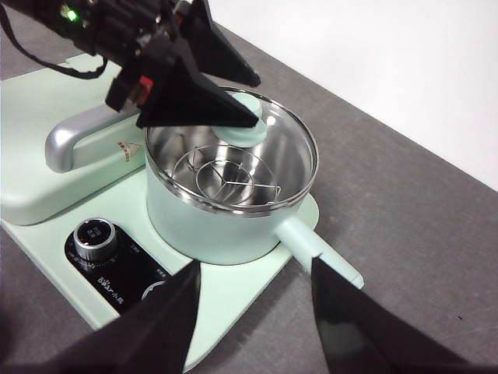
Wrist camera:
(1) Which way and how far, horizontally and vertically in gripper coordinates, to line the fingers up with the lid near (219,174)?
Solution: In gripper coordinates, pointing the fingers straight at the lid near (219,174) calls for a shift of 3.8 centimetres to the left and 4.9 centimetres down.
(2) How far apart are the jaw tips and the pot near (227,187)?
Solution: The separation between the fingertips and the pot near (227,187) measures 23.8 centimetres.
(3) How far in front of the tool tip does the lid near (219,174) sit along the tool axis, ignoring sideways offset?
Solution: Moving straight along its axis, the tool tip reaches the level of the lid near (219,174) after 23.9 centimetres.
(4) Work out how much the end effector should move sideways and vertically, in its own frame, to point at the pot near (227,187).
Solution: To line the gripper up with the pot near (227,187) in its own frame, it should move 2.9 centimetres to the left and 5.9 centimetres down.
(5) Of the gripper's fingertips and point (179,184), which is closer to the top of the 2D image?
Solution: Point (179,184) is nearer the top of the 2D image than the gripper's fingertips.
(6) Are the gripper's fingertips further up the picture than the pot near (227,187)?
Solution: No.
